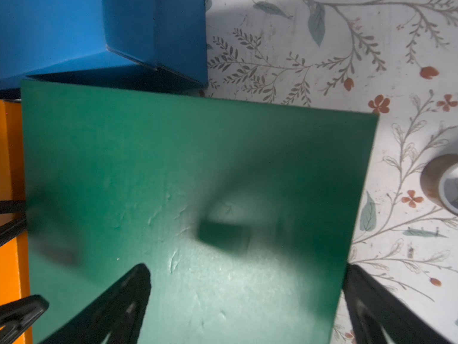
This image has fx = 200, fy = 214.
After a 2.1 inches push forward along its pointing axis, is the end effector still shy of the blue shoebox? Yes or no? yes
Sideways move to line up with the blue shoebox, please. Roughly 3.5 inches to the left.
